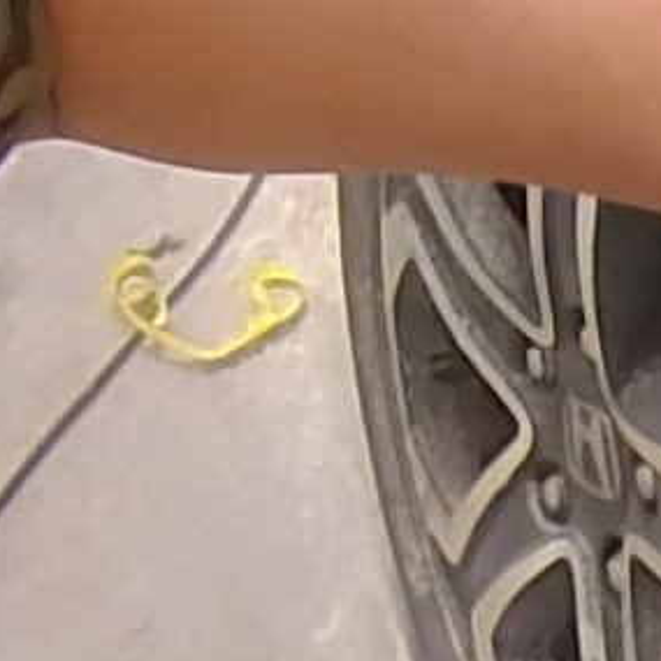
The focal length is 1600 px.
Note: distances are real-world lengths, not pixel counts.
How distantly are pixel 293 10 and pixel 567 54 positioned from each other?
7.2 cm

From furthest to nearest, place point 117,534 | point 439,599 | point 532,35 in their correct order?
point 117,534 > point 439,599 > point 532,35

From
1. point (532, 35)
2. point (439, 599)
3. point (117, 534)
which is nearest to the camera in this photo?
point (532, 35)

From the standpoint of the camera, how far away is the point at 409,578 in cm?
95.0

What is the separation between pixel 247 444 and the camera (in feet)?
3.53

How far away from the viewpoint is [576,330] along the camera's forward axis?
71.3cm

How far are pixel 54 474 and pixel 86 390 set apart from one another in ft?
0.22

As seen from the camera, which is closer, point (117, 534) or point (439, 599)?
point (439, 599)

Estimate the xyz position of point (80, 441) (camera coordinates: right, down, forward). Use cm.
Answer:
(-16.9, 7.5, 106.9)

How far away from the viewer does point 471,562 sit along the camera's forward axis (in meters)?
0.90

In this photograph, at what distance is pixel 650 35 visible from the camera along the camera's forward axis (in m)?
0.35

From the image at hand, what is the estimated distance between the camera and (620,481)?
707 millimetres

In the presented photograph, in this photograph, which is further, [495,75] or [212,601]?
[212,601]

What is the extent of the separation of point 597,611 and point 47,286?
1.752ft

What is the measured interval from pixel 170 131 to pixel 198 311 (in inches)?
27.58

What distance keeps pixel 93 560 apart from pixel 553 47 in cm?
72.8

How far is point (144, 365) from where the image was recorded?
1.10m

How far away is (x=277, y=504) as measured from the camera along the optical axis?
1.05 meters

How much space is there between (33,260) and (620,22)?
84.6 centimetres

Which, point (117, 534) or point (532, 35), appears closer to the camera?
point (532, 35)

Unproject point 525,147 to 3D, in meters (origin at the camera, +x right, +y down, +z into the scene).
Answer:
(0.044, -0.041, 0.365)

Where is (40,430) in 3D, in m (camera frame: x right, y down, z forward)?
(-0.195, 0.067, 1.066)

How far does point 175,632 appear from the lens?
1000mm
